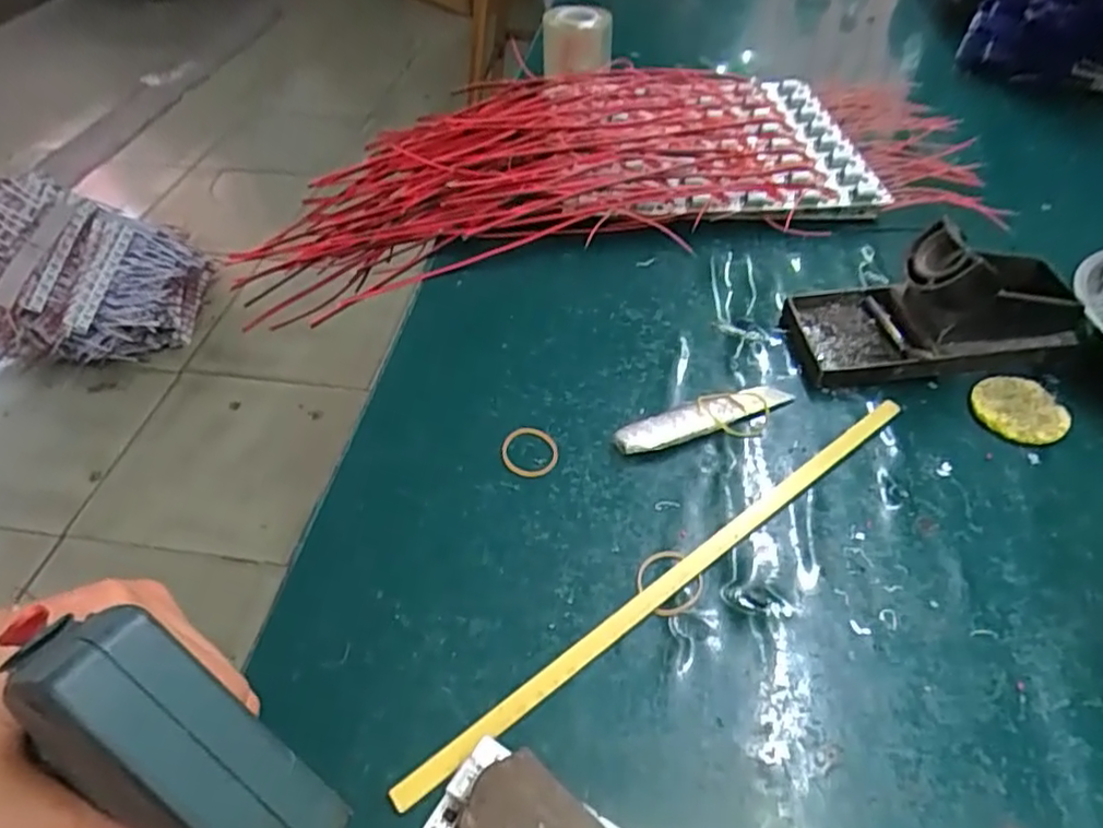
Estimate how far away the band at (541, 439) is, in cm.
37.2
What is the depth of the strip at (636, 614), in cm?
32.2
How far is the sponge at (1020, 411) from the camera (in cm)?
38.4
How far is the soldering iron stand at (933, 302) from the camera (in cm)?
40.1
